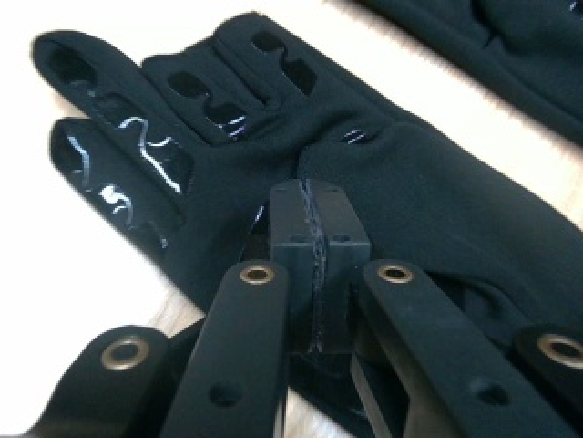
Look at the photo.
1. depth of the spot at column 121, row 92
approx. 11.5 centimetres
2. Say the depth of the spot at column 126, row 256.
approx. 12.4 centimetres
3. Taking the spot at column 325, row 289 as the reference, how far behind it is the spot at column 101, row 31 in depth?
approx. 6.9 centimetres
